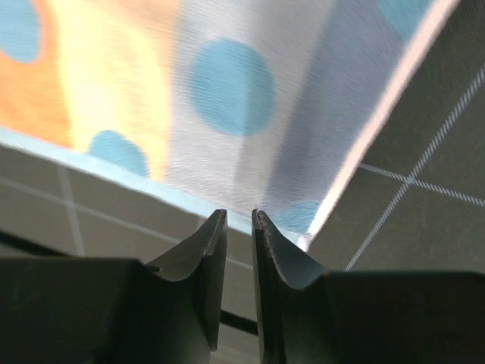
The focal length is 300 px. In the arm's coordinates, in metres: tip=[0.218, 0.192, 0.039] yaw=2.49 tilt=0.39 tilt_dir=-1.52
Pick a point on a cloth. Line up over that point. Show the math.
Cloth: at (246, 105)
Spot straight below the gripper: (253, 181)
Offset right in the image ≈ -0.005 m
Offset up in the image ≈ 0.046 m
Image right, in the arm's axes = (cos(yaw), sin(yaw)) = (cos(2.49), sin(2.49)) = (-0.795, 0.606)
Image up, in the arm's axes = (-sin(yaw), cos(yaw)) = (-0.606, -0.795)
Move = offset right × image right + offset up × image up = -0.005 × (-0.795, 0.606) + 0.046 × (-0.606, -0.795) = (-0.024, -0.040) m
New position = tip + move = (0.218, 0.192) + (-0.024, -0.040) = (0.194, 0.152) m
Length of the move = √((-0.024)² + (-0.040)²) = 0.047 m
Lined up already (within 0.02 m)? 0.047 ≥ 0.02, so no
